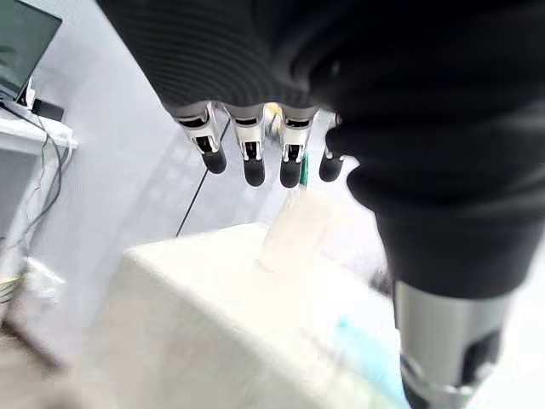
The distance of the surface at x=132, y=325 from the surface at x=197, y=53 is about 10.3 in.
As for the surface at x=19, y=253 and the surface at x=203, y=332, the farther away is the surface at x=19, y=253.
As the crow flies, the surface at x=19, y=253 to the surface at x=115, y=369 is 33.7 in.
The camera sees the surface at x=141, y=327 at a depth of 10.0 in.
The distance between the lens and the surface at x=140, y=24 is 2.4 in.
The depth at the surface at x=197, y=53 is 2.6 in.
The distance between the lens and the surface at x=132, y=325 is 10.0 in.
